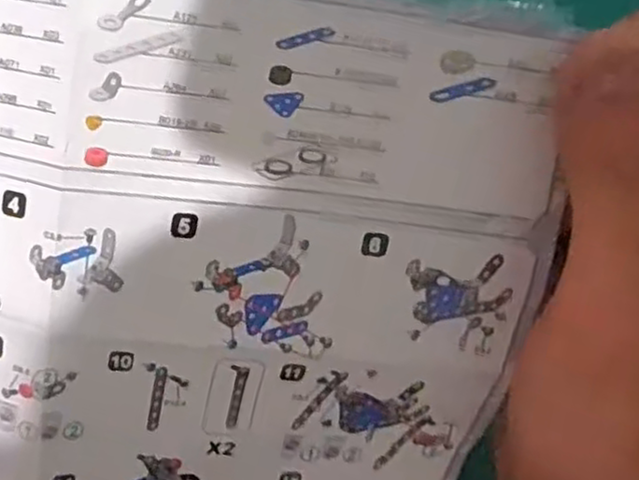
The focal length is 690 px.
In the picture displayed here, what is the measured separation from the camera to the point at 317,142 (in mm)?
158

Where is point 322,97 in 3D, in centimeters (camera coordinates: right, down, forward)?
(0.0, -3.2, 15.5)

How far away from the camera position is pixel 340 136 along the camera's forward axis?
160 mm

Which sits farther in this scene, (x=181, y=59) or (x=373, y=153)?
(x=373, y=153)

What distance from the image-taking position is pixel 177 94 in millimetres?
144

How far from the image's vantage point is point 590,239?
0.535 feet

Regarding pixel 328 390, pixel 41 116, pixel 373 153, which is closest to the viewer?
pixel 41 116

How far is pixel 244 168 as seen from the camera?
155mm

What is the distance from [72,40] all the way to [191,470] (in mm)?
116

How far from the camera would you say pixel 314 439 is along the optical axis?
193mm

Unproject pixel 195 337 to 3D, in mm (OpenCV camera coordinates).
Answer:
(-30, 23, 165)

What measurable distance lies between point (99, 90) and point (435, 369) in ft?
0.36

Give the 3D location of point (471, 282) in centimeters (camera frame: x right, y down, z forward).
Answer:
(3.4, 0.9, 17.8)

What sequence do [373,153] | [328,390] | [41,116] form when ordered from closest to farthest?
[41,116] < [373,153] < [328,390]

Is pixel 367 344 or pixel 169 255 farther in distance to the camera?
pixel 367 344

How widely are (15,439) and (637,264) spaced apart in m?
0.15

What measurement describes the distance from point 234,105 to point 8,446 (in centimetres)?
10.1

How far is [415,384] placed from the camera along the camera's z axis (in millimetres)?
190

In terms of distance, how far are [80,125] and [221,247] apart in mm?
43

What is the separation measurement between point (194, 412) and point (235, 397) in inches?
0.44

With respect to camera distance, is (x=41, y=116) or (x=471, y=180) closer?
(x=41, y=116)

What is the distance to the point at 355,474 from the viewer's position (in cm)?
20.3

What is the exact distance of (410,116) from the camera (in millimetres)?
163
